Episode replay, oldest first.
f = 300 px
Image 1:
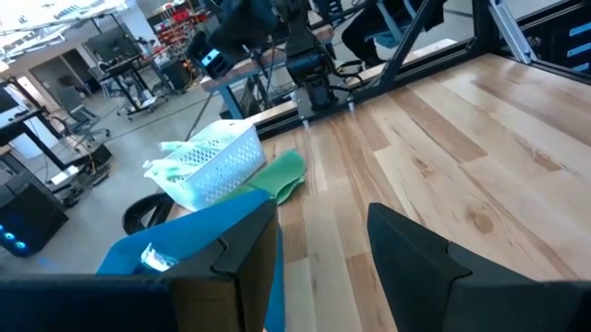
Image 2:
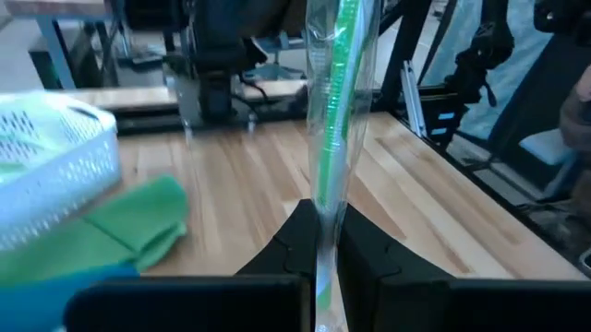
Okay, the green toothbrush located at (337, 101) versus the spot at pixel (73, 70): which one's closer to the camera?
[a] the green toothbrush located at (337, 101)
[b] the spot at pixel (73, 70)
a

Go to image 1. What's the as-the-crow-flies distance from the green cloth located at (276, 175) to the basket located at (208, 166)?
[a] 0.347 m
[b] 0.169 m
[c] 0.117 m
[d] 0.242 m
c

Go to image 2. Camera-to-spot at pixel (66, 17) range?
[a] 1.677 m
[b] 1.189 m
b

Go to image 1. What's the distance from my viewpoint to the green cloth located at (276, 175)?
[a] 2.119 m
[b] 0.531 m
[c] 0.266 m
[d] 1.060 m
b

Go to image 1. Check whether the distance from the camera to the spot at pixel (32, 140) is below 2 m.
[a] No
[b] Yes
a

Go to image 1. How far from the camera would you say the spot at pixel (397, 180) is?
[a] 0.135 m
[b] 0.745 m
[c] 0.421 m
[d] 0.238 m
c

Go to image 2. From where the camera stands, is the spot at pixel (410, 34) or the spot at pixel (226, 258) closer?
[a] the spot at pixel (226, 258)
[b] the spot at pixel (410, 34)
a

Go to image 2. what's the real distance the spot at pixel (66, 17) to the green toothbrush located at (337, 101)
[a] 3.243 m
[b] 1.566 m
b

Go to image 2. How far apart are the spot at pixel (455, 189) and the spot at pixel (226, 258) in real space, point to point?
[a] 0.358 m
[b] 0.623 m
a

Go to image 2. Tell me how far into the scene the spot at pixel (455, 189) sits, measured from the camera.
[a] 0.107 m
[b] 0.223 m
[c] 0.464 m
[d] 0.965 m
c

